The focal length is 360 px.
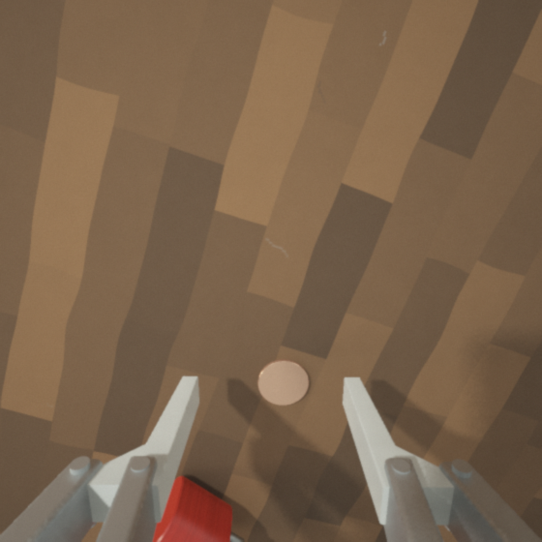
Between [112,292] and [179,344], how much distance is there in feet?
0.113

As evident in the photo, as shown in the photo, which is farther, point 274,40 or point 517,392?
point 517,392

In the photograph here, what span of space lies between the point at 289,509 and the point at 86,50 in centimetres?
21.5

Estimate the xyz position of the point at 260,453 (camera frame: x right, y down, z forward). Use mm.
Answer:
(-5, 86, 172)

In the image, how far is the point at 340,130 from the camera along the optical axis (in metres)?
0.132

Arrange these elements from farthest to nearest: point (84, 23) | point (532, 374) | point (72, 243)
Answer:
1. point (532, 374)
2. point (72, 243)
3. point (84, 23)

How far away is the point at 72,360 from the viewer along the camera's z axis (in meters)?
0.156

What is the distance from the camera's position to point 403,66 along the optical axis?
12.6 cm

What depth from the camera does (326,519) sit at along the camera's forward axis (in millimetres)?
185

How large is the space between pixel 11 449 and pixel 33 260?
94 mm

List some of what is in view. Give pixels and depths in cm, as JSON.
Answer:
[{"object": "coin", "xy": [283, 381], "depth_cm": 15.9}, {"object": "charger", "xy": [195, 516], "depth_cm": 15.6}]

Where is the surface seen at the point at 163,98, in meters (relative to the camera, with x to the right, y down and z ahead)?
(-0.038, -0.061, 0.128)

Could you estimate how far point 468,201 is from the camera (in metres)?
0.140

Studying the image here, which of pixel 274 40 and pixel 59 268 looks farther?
pixel 59 268

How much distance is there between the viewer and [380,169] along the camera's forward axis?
0.136 meters

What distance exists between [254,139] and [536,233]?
0.117m

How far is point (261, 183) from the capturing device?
0.448ft

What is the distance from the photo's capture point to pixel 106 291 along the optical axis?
148mm
